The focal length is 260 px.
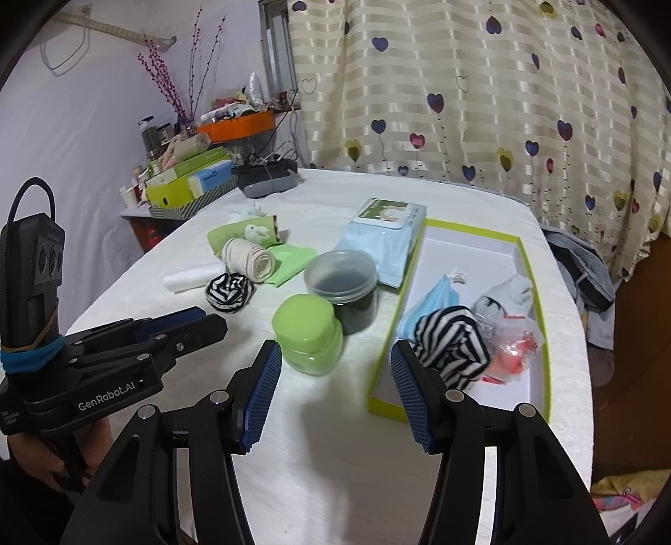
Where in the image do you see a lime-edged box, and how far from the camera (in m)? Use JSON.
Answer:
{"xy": [519, 245], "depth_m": 0.295}

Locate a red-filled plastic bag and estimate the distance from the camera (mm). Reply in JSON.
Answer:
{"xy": [514, 348], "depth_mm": 162}

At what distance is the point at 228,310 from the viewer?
0.961 feet

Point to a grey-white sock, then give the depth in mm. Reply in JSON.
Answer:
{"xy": [507, 294], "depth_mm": 203}

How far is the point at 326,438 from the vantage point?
0.586 ft

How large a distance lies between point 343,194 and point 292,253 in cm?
23.0

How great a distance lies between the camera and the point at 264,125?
811mm

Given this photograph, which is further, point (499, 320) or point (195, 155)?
point (195, 155)

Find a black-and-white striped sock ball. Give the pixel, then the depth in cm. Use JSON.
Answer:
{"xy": [229, 294], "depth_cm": 29.7}

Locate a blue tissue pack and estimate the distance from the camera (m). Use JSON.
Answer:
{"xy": [385, 243], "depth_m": 0.277}

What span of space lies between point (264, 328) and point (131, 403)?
19.5cm

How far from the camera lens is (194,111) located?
2.687 ft

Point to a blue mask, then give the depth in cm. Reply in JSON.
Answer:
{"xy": [432, 302], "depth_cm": 23.8}

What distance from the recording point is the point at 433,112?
23.91 inches

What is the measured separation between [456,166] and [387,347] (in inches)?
26.67

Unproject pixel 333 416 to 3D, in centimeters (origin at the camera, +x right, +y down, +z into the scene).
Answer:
(-0.1, 11.2, 19.3)

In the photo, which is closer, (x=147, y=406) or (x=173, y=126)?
(x=147, y=406)

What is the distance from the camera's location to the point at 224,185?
0.678 meters

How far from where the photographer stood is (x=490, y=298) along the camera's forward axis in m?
0.212

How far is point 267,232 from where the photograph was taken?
372 mm

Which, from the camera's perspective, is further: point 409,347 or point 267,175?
point 267,175

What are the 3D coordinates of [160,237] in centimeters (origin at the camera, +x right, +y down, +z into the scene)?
(-83.4, -20.7, 102.6)

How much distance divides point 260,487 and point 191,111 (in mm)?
1255
